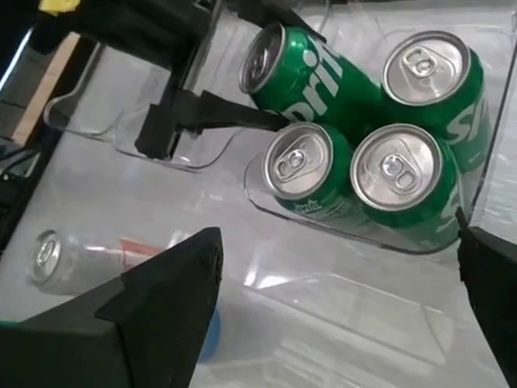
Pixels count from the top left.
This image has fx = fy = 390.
The green can at pixel (403, 166) has a width of 0.07 m.
Measured in 3D, the distance from the silver-topped can at pixel (307, 158) to the green can at pixel (403, 166) is 0.07 m.
Seen from the camera, the silver-topped can at pixel (307, 158) lies at a depth of 0.25 m.
